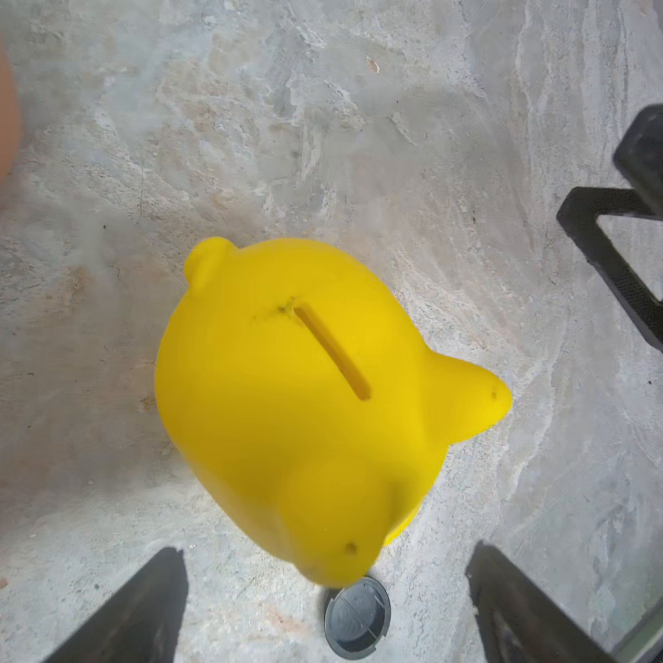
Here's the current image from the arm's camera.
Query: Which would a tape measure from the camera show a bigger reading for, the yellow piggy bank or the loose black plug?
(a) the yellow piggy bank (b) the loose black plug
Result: (b)
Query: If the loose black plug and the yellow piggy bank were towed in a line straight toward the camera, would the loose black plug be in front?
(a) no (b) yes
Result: (a)
